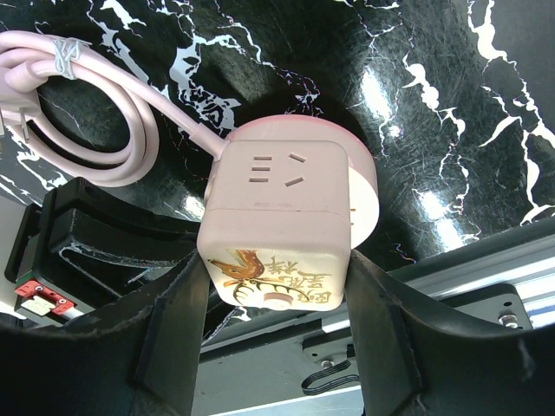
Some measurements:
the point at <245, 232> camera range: 4.7 inches
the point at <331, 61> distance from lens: 7.0 inches
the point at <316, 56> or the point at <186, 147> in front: the point at <316, 56>
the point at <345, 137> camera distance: 6.7 inches
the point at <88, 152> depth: 8.7 inches
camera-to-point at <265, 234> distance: 4.6 inches
